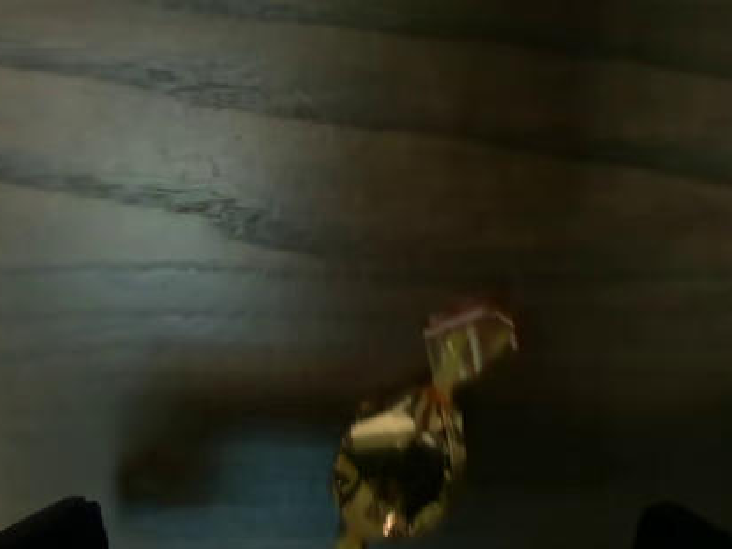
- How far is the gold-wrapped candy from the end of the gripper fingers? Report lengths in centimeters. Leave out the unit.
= 1
